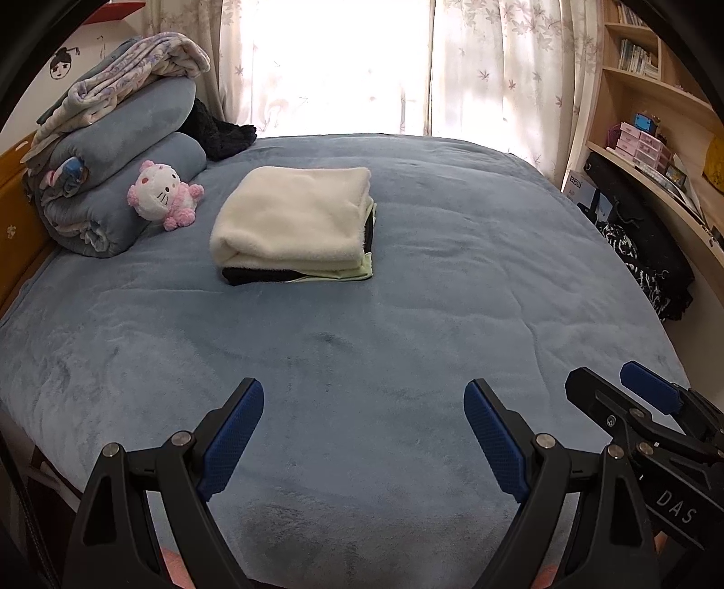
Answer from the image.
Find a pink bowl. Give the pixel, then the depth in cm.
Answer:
I can't see the pink bowl here.
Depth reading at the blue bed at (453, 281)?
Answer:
roughly 49.2 centimeters
